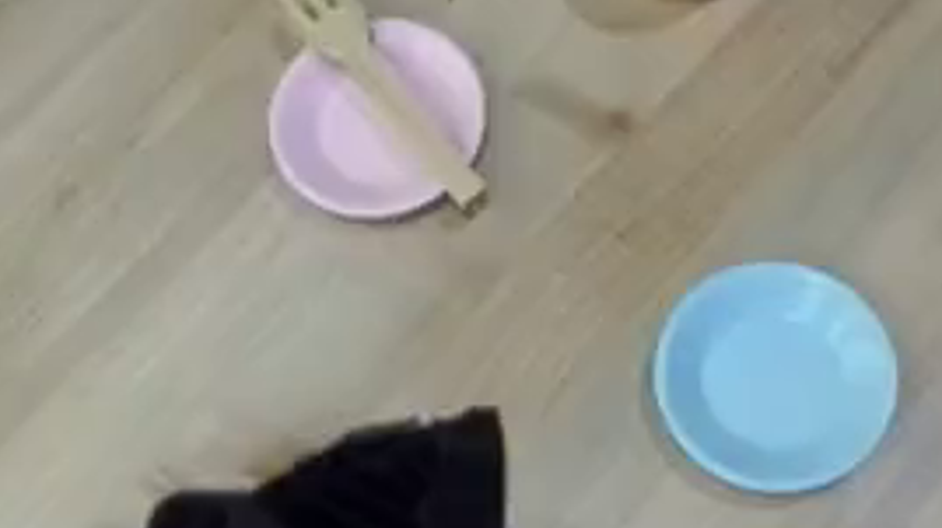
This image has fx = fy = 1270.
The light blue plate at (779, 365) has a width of 0.08 m.
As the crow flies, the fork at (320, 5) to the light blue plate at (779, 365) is 0.21 m.
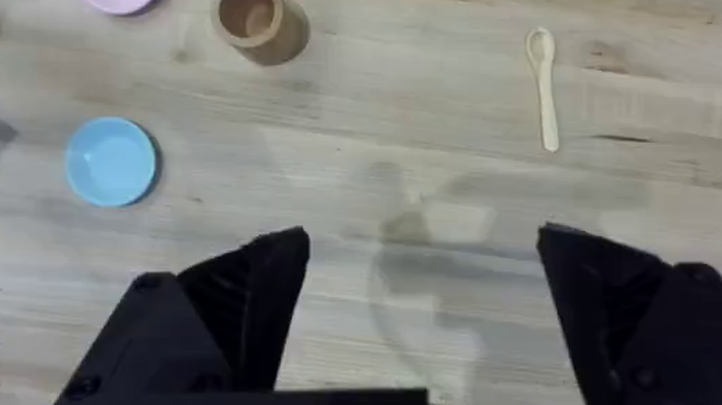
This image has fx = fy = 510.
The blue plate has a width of 0.08 m.
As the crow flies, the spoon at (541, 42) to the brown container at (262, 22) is 0.25 m.
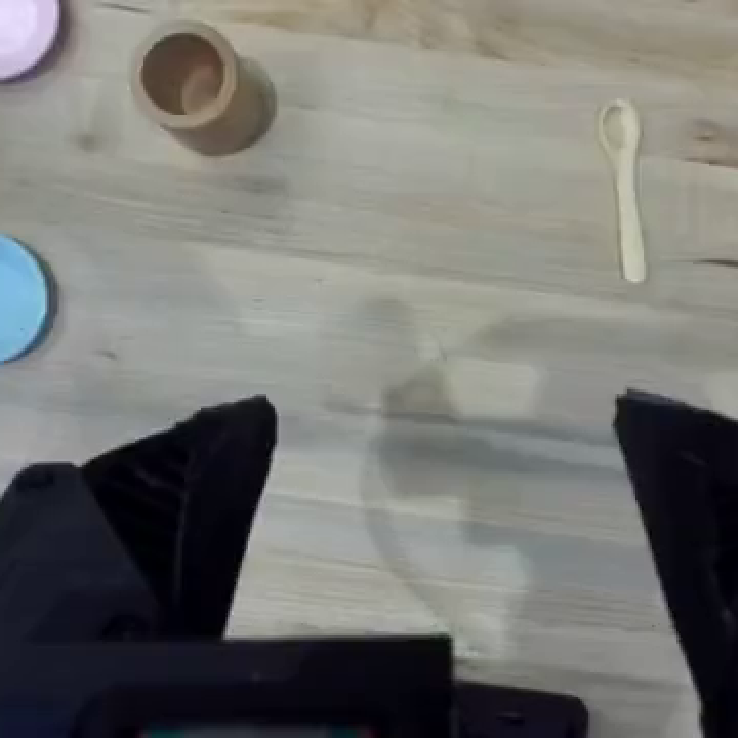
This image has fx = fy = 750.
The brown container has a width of 0.05 m.
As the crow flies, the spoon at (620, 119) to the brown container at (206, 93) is 0.25 m.
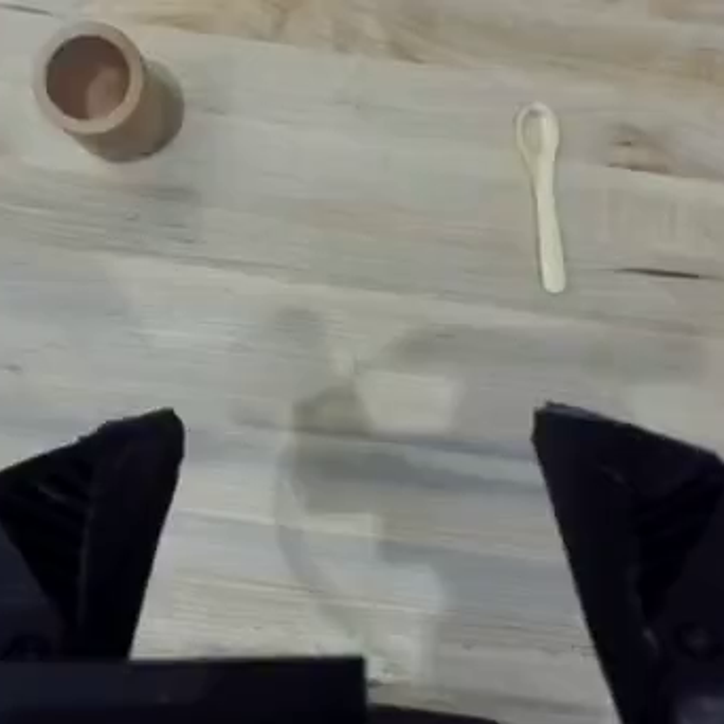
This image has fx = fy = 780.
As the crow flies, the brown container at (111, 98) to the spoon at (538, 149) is 0.25 m.
